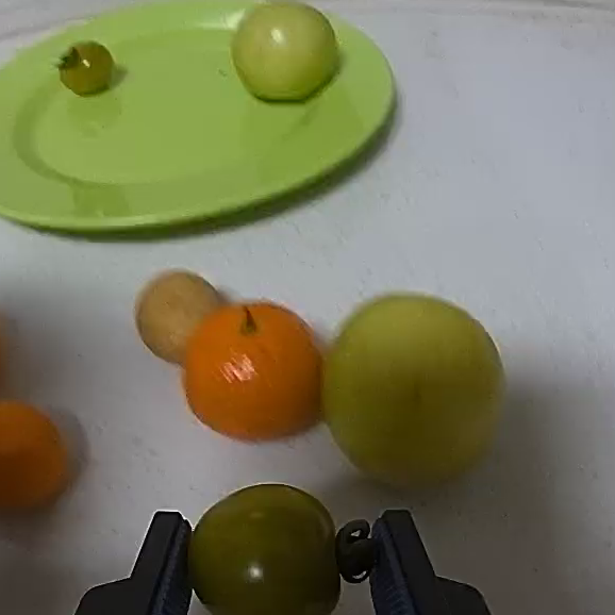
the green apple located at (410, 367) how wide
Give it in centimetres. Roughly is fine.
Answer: 5 centimetres
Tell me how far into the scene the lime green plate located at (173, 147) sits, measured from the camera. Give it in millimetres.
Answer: 286 millimetres
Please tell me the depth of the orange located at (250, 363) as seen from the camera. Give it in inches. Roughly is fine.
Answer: 7 inches
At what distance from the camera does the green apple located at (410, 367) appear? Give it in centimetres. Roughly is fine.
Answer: 15 centimetres
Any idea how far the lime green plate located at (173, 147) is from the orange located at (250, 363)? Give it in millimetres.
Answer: 154 millimetres
